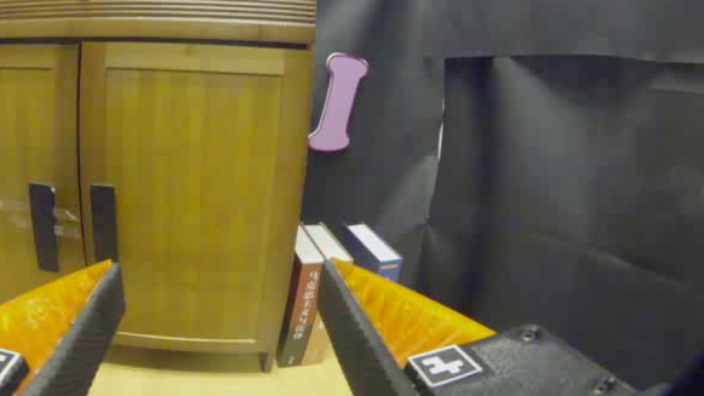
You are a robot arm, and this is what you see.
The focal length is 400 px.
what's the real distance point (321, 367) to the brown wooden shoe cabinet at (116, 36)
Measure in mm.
Taking depth into account, point (321, 367) and the brown wooden shoe cabinet at (116, 36) are 701 mm apart.
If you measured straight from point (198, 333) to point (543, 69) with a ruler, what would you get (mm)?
The estimated distance from point (543, 69) to point (198, 333) is 901 mm.
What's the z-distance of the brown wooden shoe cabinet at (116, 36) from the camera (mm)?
Relative to the camera, the brown wooden shoe cabinet at (116, 36) sits at a depth of 335 mm.
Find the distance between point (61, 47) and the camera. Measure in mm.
The picture puts point (61, 47) at a depth of 315 mm.
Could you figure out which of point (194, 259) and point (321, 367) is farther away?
Of point (194, 259) and point (321, 367), the more distant from the viewpoint is point (321, 367).
